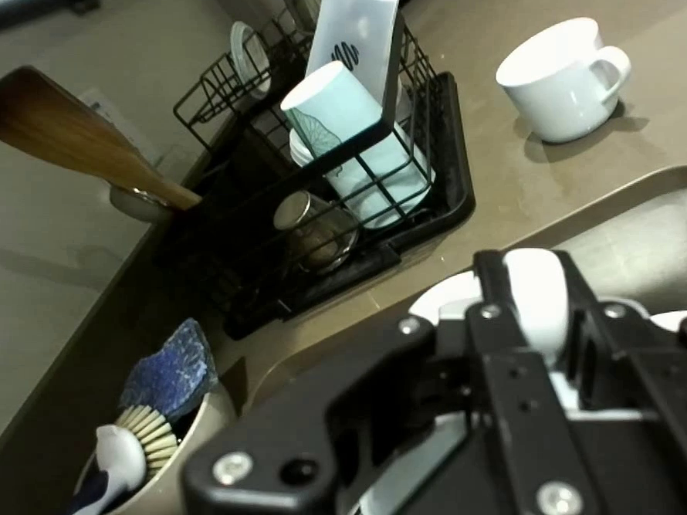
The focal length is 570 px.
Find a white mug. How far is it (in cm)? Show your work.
Pixel: (562, 76)
Endpoints: (521, 115), (609, 46)
Size in pixels = √((609 - 521)² + (115 - 46)²) = 112 px
Physical size ≈ 8.9 cm
Depth = focal length × physical size / size in pixels = 570 × 8.9 / 112 = 45.3 cm
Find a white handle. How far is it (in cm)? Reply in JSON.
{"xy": [610, 56], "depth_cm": 43.0}
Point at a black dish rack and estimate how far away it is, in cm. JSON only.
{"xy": [225, 251], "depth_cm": 54.3}
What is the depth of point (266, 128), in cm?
79.3
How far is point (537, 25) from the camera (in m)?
0.748
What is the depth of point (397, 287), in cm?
48.0
